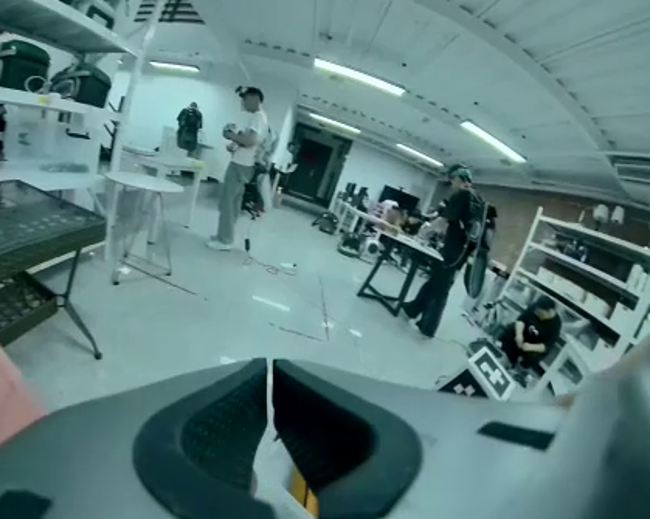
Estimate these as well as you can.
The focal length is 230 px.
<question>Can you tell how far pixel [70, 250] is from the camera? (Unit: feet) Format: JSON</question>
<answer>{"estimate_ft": 1.4}</answer>
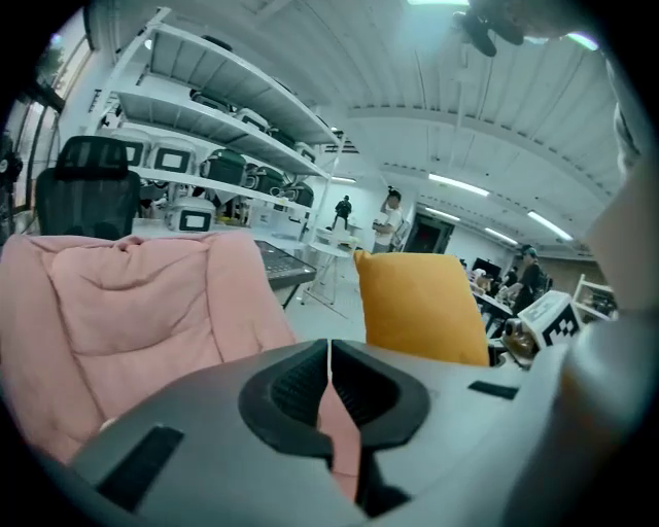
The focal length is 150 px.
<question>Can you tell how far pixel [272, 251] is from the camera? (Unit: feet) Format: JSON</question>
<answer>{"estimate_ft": 3.6}</answer>
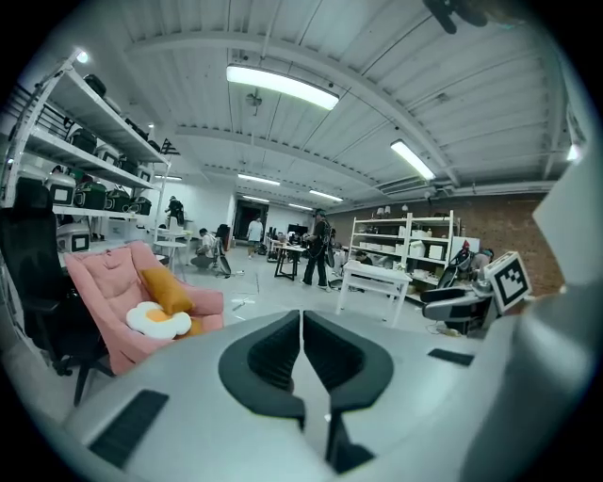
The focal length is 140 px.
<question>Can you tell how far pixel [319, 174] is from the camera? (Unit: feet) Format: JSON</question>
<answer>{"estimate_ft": 13.2}</answer>
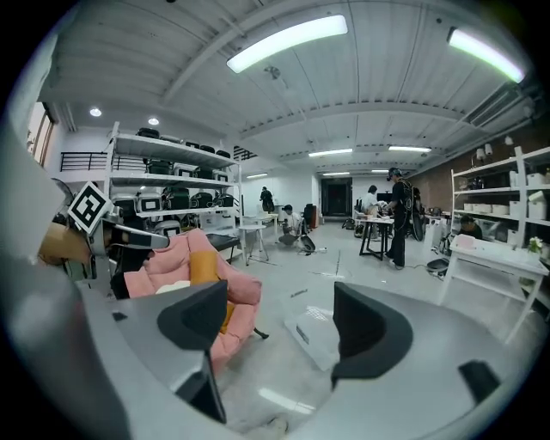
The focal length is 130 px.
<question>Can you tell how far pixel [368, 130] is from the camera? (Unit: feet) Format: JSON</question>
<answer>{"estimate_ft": 8.2}</answer>
